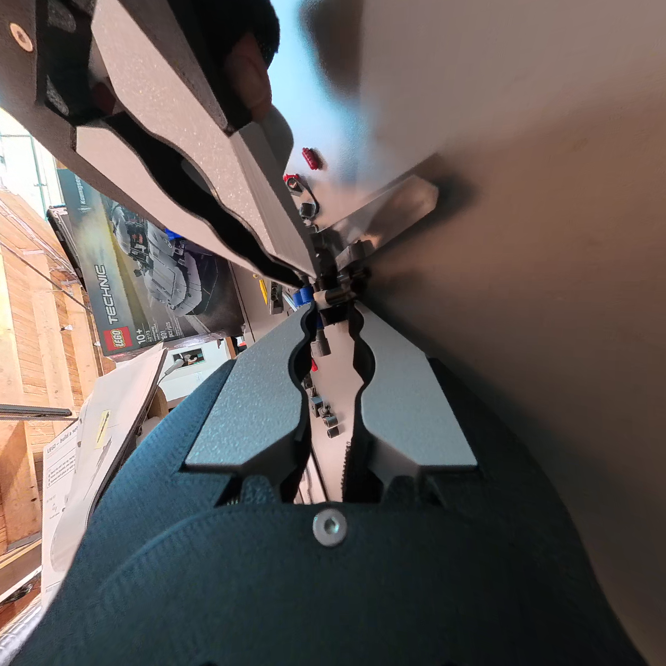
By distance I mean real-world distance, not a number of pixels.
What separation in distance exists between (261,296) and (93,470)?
31.1cm

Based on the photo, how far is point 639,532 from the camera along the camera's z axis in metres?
0.062

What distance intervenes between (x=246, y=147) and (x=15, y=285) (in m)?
6.385

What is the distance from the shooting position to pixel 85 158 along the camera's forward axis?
0.112 m

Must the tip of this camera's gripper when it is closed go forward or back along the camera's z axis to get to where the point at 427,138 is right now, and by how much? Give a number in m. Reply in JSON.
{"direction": "back", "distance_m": 0.065}

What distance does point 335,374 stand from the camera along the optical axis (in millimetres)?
207

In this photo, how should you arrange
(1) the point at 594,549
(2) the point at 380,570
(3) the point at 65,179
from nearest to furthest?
(2) the point at 380,570 < (1) the point at 594,549 < (3) the point at 65,179

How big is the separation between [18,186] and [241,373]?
7.370 m

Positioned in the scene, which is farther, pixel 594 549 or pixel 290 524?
pixel 594 549

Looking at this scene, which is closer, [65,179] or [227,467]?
[227,467]

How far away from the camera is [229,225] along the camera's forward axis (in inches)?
4.94

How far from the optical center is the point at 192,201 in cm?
11.9

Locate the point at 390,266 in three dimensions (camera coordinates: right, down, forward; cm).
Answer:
(2.4, -2.8, 11.8)

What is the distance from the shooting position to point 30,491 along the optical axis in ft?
10.867

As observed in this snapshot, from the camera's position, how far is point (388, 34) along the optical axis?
9.0 centimetres

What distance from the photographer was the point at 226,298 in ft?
2.027

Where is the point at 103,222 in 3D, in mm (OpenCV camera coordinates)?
(-455, -219, 554)

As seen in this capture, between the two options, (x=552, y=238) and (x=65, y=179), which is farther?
(x=65, y=179)

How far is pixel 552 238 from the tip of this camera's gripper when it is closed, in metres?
0.101

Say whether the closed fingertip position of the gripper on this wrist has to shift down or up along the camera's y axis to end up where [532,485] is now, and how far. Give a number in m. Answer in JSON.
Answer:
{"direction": "down", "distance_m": 0.048}

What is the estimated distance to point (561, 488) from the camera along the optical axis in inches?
2.98

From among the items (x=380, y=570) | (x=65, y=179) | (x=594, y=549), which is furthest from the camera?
(x=65, y=179)

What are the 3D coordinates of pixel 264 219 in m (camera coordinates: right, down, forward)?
(-0.027, -0.044, 0.109)

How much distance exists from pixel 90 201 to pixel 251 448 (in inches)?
28.68

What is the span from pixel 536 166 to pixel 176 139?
0.354 feet

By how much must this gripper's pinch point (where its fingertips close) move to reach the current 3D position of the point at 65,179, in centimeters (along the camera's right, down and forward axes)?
(-52.0, -28.4, 39.2)
